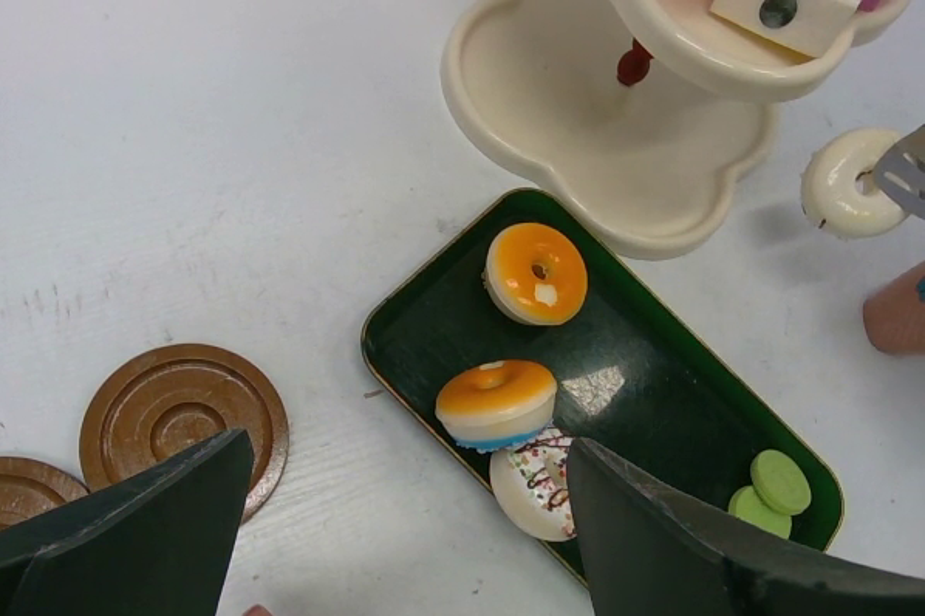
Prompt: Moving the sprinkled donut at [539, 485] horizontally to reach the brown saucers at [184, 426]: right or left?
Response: left

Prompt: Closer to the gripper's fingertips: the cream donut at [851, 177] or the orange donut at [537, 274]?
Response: orange donut

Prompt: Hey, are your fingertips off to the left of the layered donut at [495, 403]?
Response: Yes

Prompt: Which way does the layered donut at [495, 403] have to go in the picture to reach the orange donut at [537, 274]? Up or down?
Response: up

